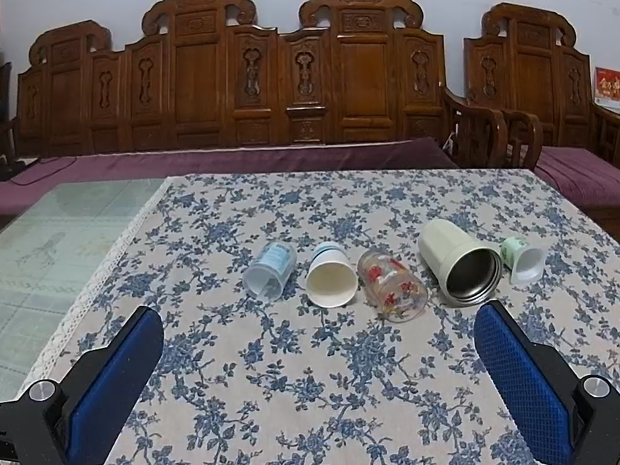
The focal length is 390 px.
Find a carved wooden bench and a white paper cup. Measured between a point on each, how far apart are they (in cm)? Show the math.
Carved wooden bench: at (258, 111), depth ~ 155.1 cm
White paper cup: at (332, 284), depth ~ 50.1 cm
Offset across the image ~ 54.3 cm
Depth offset = 155.1 - 50.1 = 105.0 cm
Straight-line distance = sqrt(offset across the image**2 + depth offset**2) = sqrt(54.3**2 + 105.0**2) = 118.2 cm
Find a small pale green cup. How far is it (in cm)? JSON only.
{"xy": [524, 260], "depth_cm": 52.8}
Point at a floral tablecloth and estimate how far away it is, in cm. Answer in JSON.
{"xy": [321, 387], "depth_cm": 38.5}
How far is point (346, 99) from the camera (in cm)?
155.6
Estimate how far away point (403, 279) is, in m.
0.469
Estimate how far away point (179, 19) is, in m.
1.470
